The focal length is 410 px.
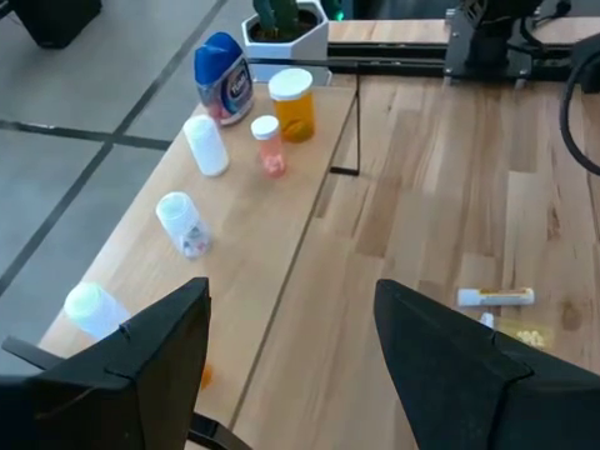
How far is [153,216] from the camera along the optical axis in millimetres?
414

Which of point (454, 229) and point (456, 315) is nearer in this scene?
point (456, 315)

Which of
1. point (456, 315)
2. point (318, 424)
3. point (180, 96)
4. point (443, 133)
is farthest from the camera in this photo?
point (180, 96)

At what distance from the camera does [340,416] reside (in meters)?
0.42

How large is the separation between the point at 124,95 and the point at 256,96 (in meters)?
2.14

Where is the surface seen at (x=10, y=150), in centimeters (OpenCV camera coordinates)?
(-165.2, -42.6, 215.8)

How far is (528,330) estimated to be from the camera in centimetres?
44.5

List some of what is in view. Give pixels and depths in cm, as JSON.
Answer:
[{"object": "blue jar", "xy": [221, 76], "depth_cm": 43.5}]

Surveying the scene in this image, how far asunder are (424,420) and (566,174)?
583 mm

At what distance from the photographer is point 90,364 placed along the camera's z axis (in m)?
0.06

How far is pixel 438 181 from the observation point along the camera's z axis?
0.58 m

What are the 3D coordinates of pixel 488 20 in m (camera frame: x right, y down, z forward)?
(0.276, -0.302, 0.622)

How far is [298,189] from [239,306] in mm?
135

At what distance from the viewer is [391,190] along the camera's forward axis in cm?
58.3

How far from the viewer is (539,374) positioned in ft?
0.20

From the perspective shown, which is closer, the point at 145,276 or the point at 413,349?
the point at 413,349

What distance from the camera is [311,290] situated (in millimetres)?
506

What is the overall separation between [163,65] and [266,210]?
7.897 ft
